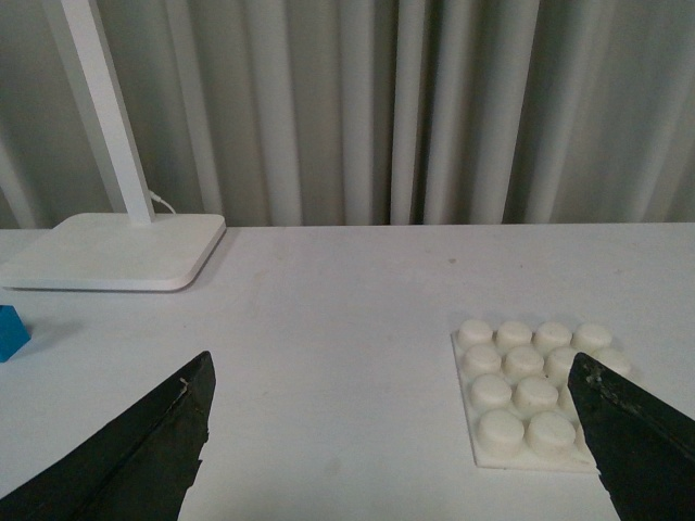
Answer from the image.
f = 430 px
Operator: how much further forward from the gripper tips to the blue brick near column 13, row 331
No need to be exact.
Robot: 21 cm
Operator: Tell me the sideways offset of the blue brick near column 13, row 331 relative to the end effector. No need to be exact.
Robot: Left 29 cm
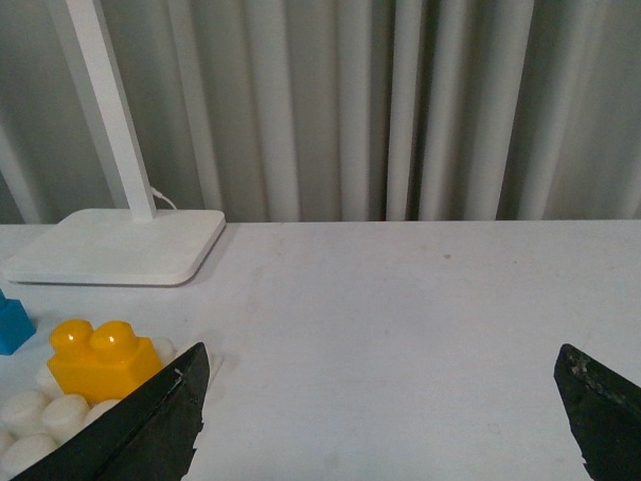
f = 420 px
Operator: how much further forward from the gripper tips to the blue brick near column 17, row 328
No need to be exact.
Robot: 21 cm
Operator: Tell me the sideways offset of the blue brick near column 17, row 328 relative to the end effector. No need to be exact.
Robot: Left 29 cm
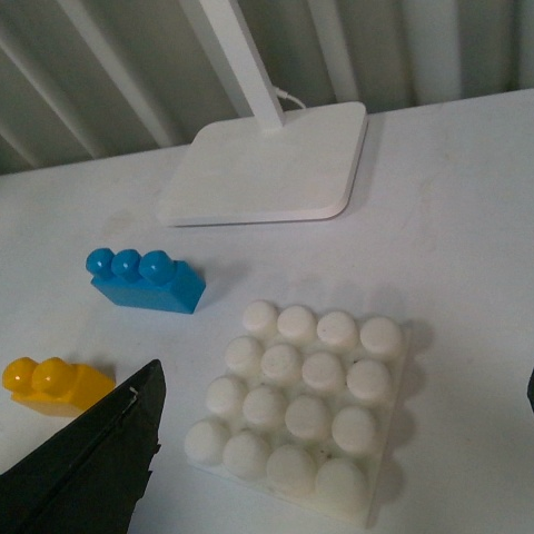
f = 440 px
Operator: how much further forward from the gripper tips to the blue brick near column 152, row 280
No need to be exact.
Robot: 23 cm
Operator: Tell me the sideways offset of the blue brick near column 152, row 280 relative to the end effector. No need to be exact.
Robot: Left 13 cm
